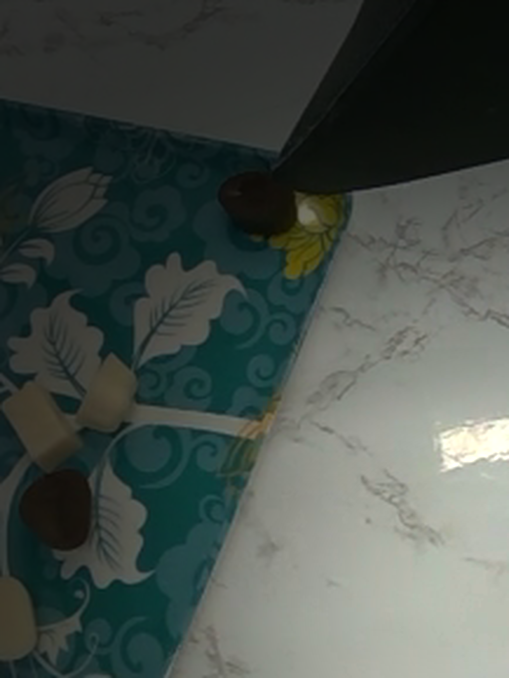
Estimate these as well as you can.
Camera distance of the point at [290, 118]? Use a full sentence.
Looking through the camera, the point at [290, 118] is about 0.443 m away.
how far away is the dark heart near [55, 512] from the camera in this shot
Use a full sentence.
The dark heart near [55, 512] is at a depth of 0.361 m.
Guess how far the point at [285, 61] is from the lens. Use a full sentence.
Relative to the camera, the point at [285, 61] sits at a depth of 0.456 m.
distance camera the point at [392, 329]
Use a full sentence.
From the viewpoint of this photo, the point at [392, 329] is 0.389 m away.
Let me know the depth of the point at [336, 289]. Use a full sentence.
The camera depth at the point at [336, 289] is 0.402 m.
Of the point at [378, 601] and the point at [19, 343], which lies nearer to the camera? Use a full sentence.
Of the point at [378, 601] and the point at [19, 343], nearest the camera position is the point at [378, 601].
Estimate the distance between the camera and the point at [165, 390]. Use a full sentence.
By my estimate, the point at [165, 390] is 0.395 m from the camera.
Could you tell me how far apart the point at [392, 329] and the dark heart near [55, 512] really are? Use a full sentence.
The estimated distance from the dark heart near [55, 512] to the point at [392, 329] is 0.158 m.
